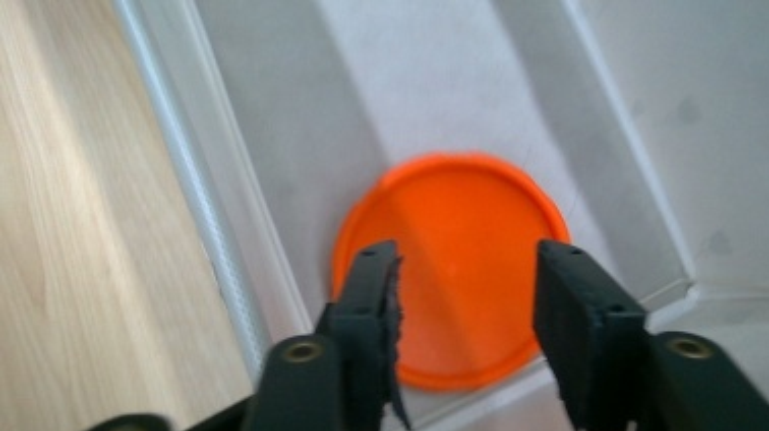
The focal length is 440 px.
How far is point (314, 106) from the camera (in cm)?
30.0
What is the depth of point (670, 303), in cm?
32.1
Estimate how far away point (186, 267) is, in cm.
27.3
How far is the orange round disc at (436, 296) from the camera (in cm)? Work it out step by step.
Real size ~ 15.8 cm
Edges: (411, 385), (478, 150)
Size in the image = sqrt((478 - 411)**2 + (385 - 150)**2) = 244 px
Depth = focal length * real size / size in the image = 440 * 15.8 / 244 = 28.5 cm
